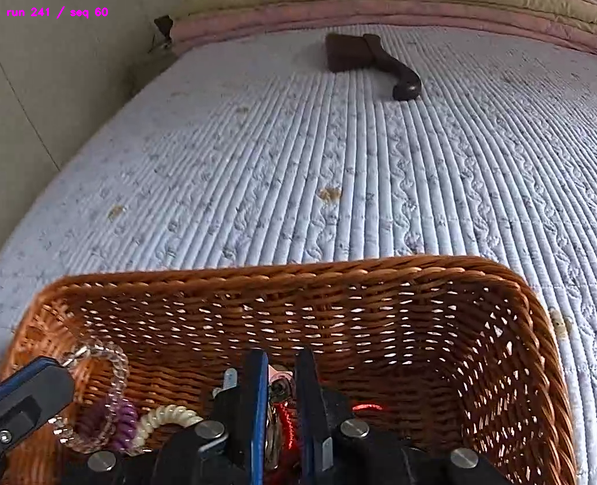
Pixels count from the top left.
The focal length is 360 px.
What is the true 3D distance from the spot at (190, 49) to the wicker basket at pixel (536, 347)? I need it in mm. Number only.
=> 1031
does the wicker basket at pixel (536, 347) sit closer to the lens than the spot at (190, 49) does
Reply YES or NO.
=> YES
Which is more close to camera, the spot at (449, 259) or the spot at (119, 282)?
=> spot at (449, 259)
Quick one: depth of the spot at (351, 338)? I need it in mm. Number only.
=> 172
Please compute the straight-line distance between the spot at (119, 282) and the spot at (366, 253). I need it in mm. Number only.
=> 165
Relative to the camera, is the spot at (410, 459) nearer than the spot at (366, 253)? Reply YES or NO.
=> YES
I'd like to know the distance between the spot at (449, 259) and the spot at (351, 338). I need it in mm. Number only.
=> 62
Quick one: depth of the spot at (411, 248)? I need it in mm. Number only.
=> 247
